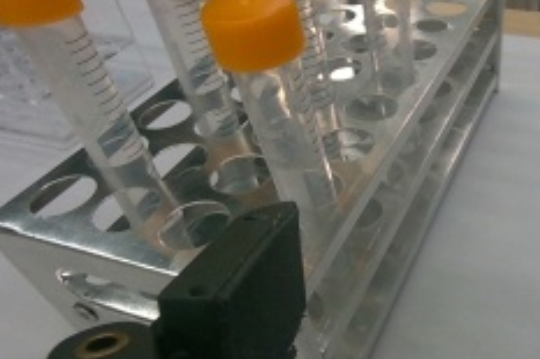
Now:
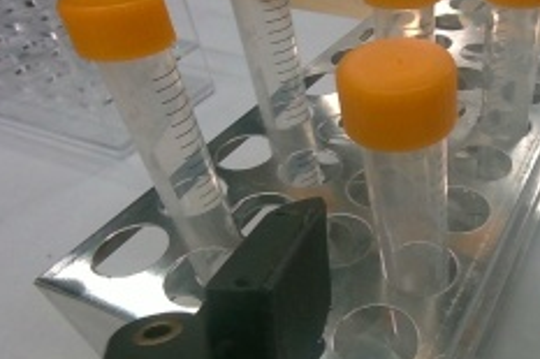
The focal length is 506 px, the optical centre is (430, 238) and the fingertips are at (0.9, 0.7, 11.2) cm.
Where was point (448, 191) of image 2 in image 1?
[337, 128]
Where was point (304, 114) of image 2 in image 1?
[220, 80]
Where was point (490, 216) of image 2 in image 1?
[373, 147]
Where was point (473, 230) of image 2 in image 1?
[358, 158]
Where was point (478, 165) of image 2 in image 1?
[368, 110]
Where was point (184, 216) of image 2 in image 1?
[109, 167]
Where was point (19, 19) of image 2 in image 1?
out of view
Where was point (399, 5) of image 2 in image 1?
out of view
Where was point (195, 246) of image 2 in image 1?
[119, 188]
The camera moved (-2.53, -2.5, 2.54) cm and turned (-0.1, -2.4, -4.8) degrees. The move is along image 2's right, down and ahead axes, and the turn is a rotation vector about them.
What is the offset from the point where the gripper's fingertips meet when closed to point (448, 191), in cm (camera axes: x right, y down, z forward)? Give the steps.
Match in image 1: (337, 128)
Lens distortion: small
Corrected for the turn = (337, 128) rotated by (0.1, 2.4, 4.8) degrees = (368, 121)
Parallax in x = 368 − 448 = -80 px
Pixels from centre = 368 − 430 = -62 px
Depth = (focal length × move right − pixels from centre × move ahead) / parallax = (506 × (-2.53) − (-62) × 2.54) / (-80) = (-1280.18 − (-157.48)) / (-80) = -1122.7 / (-80) = 14.0 cm
Right of the camera = (x − centre x) × depth / focal length = (448 − 430) × 14.0 / 506 = 0.5 cm
Down from the camera = (y − centre y) × depth / focal length = (191 − 238) × 14.0 / 506 = -1.3 cm
Offset = (right, down, depth) − fingertips = (0.5, -1.3, 14.0) − (0.9, 0.7, 11.2) = (-0.4, -2.0, 2.8) cm
Between the fingers? no
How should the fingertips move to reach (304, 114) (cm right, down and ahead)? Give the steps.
Match in image 1: (220, 80)
Lens distortion: small
Corrected for the turn = (220, 80) rotated by (0.1, 2.4, 4.8) degrees = (258, 66)
Parallax in y = 66 − 114 = -48 px
Pixels from centre = 66 − 238 = -172 px
Depth = (focal length × move down − pixels from centre × move ahead) / parallax = (506 × (-2.5) − (-172) × 2.54) / (-48) = (-1265 − (-436.88)) / (-48) = -828.12 / (-48) = 17.3 cm
Right of the camera = (x − centre x) × depth / focal length = (304 − 430) × 17.3 / 506 = -4.3 cm
Down from the camera = (y − centre y) × depth / focal length = (114 − 238) × 17.3 / 506 = -4.2 cm
Offset = (right, down, depth) − fingertips = (-4.3, -4.2, 17.3) − (0.9, 0.7, 11.2) = (-5.2, -4.9, 6.1) cm
Between the fingers? no
